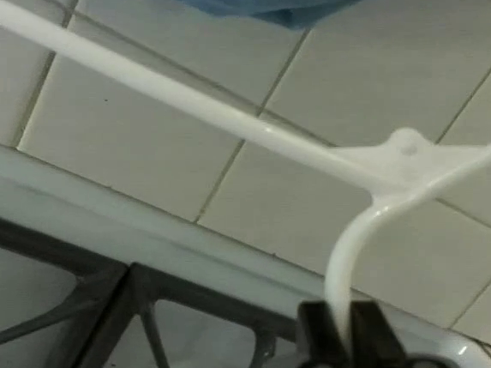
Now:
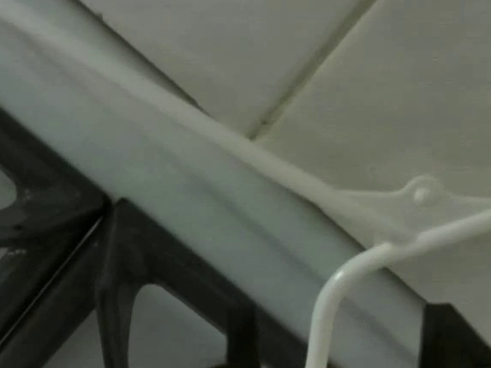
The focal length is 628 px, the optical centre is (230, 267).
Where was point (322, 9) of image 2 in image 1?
[218, 157]
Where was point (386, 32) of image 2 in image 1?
[249, 158]
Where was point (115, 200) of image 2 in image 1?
[129, 264]
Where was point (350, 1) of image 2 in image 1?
[229, 151]
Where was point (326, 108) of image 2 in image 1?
[230, 196]
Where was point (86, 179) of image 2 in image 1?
[113, 260]
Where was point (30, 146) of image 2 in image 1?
[79, 253]
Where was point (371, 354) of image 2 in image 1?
[279, 295]
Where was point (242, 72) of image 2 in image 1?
[186, 192]
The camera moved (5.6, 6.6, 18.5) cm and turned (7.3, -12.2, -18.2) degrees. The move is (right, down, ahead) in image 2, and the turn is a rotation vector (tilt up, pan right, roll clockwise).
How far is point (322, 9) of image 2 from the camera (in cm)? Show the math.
In image 1: (218, 157)
Lens distortion: small
With the camera's turn undone = (218, 157) rotated by (-7.3, 12.2, 18.2) degrees = (373, 259)
Shift in y = 259 - 9 = 250 px
Pixels from centre = 259 - 267 = -8 px
Depth = (focal length * move down - pixels from centre * move ahead) / shift = (628 * 6.6 - (-8) * 18.5) / 250 = (4144.8 - (-148)) / 250 = 4292.8 / 250 = 17.2 cm
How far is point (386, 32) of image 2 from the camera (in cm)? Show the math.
In image 1: (249, 158)
Lens distortion: small
With the camera's turn undone = (249, 158) rotated by (-7.3, 12.2, 18.2) degrees = (404, 269)
Shift in y = 269 - 32 = 237 px
Pixels from centre = 269 - 267 = 2 px
Depth = (focal length * move down - pixels from centre * move ahead) / shift = (628 * 6.6 - 2 * 18.5) / 237 = (4144.8 - 37) / 237 = 4107.8 / 237 = 17.3 cm
